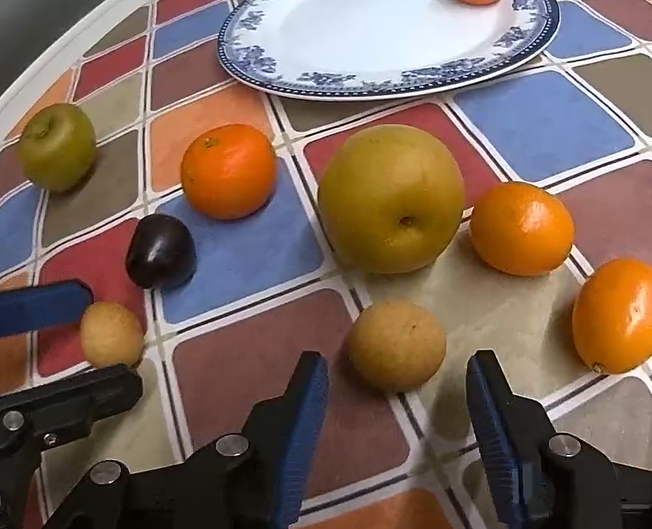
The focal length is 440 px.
Input: Tell me how far into the scene the spot at pixel (x=28, y=365) sits, measured from the camera.
Output: around 17 cm
Input: Camera distance of the spot at pixel (x=391, y=318)?
Output: around 12 cm
Input: Who's closer to the camera, the spot at pixel (x=404, y=220) or the spot at pixel (x=225, y=71)?
Output: the spot at pixel (x=404, y=220)
Input: Which is the more faraway one, the spot at pixel (x=153, y=182) or the spot at pixel (x=166, y=446)?
Output: the spot at pixel (x=153, y=182)
